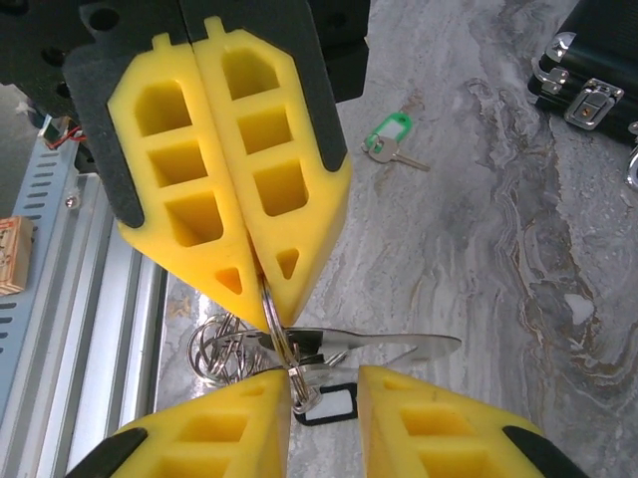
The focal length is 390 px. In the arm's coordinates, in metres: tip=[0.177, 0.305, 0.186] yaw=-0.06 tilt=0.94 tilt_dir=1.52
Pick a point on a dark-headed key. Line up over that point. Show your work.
Dark-headed key: at (323, 402)
Going straight down, the gripper lands at: (329, 424)
Offset right in the picture ≈ -0.004 m
Offset up in the picture ≈ 0.013 m
Picture right, in the arm's axes = (cos(yaw), sin(yaw)) = (cos(-0.06), sin(-0.06)) = (0.998, -0.060)
Picture up, in the arm's axes = (-sin(yaw), cos(yaw)) = (0.060, 0.998)
Move = offset right × picture right + offset up × picture up = -0.004 × (0.998, -0.060) + 0.013 × (0.060, 0.998) = (-0.003, 0.013) m
Target = tip + move = (0.177, 0.305) + (-0.003, 0.013) = (0.174, 0.318) m
Length of the move = √((-0.003)² + 0.013²) = 0.013 m
Already lined up (within 0.02 m)? 0.013 < 0.02, so yes
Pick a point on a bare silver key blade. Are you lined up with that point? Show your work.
Bare silver key blade: at (403, 349)
Going straight down, the gripper lands at: (329, 424)
Offset right in the picture ≈ 0.050 m
Offset up in the picture ≈ 0.045 m
Picture right, in the arm's axes = (cos(yaw), sin(yaw)) = (cos(-0.06), sin(-0.06)) = (0.998, -0.060)
Picture up, in the arm's axes = (-sin(yaw), cos(yaw)) = (0.060, 0.998)
Move = offset right × picture right + offset up × picture up = 0.050 × (0.998, -0.060) + 0.045 × (0.060, 0.998) = (0.053, 0.042) m
Target = tip + move = (0.177, 0.305) + (0.053, 0.042) = (0.230, 0.347) m
Length of the move = √(0.053² + 0.042²) = 0.068 m
Lined up (within 0.02 m)? 0.068 ≥ 0.02, so no
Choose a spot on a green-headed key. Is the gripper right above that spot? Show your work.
Green-headed key: at (388, 132)
Going straight down, the gripper lands at: (329, 424)
Offset right in the picture ≈ 0.058 m
Offset up in the picture ≈ 0.231 m
Picture right, in the arm's axes = (cos(yaw), sin(yaw)) = (cos(-0.06), sin(-0.06)) = (0.998, -0.060)
Picture up, in the arm's axes = (-sin(yaw), cos(yaw)) = (0.060, 0.998)
Move = offset right × picture right + offset up × picture up = 0.058 × (0.998, -0.060) + 0.231 × (0.060, 0.998) = (0.072, 0.227) m
Target = tip + move = (0.177, 0.305) + (0.072, 0.227) = (0.249, 0.532) m
Length of the move = √(0.072² + 0.227²) = 0.238 m
Lined up (within 0.02 m)? 0.238 ≥ 0.02, so no
